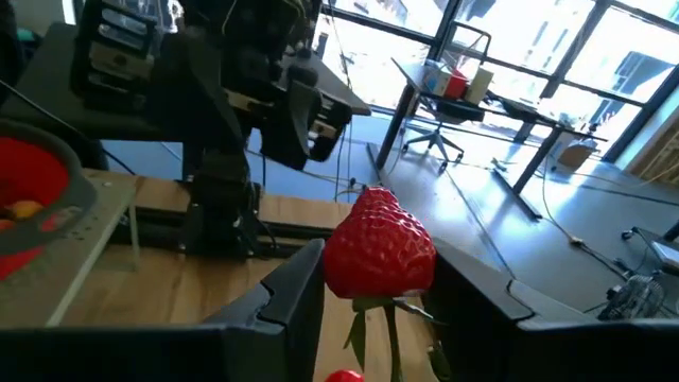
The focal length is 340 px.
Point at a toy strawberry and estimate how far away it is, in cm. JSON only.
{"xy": [380, 250], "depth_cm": 8.6}
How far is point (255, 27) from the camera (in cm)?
23.2
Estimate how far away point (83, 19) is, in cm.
18.3
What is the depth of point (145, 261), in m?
0.531
